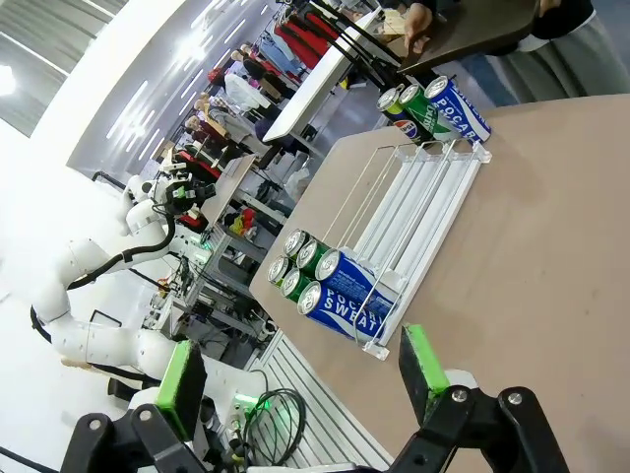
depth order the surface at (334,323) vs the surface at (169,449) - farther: The surface at (334,323)
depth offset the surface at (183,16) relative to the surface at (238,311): 1.5 ft
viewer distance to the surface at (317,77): 7.1 ft
